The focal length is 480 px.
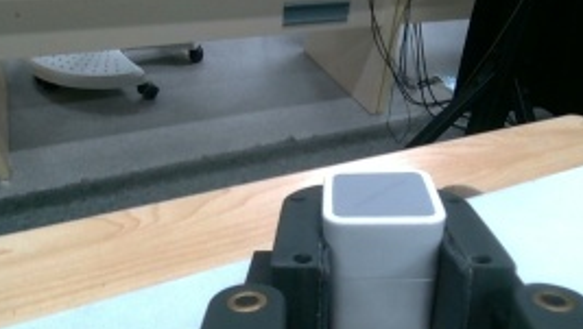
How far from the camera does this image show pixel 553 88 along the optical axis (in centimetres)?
146.1

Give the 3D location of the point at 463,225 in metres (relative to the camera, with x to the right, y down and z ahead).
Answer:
(0.033, 0.012, 0.089)

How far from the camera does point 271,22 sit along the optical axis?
1390 millimetres

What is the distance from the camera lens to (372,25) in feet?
5.002

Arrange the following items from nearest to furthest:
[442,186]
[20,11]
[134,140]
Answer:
[442,186], [20,11], [134,140]

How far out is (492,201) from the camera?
0.364 meters

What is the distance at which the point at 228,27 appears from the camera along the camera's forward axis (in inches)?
53.08

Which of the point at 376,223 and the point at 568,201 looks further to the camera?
the point at 568,201

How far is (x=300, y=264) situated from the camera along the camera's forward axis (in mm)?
77

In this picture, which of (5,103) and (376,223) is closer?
(376,223)

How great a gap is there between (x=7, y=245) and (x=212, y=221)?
135 millimetres

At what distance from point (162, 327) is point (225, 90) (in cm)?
158.3

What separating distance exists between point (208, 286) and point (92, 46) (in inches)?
43.69

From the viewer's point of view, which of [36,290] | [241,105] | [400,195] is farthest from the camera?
[241,105]

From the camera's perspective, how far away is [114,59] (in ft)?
5.465

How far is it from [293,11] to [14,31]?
27.55 inches

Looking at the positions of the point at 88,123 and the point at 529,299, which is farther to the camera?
the point at 88,123

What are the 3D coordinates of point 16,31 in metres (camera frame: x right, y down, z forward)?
(-0.624, -0.301, 1.143)

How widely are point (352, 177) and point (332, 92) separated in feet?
5.778

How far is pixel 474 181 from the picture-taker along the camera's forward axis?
414 mm

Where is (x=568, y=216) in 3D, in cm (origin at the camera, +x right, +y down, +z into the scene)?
(21.7, 4.1, 35.4)

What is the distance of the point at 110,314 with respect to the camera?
0.261 meters

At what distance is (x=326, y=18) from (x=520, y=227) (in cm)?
121.1
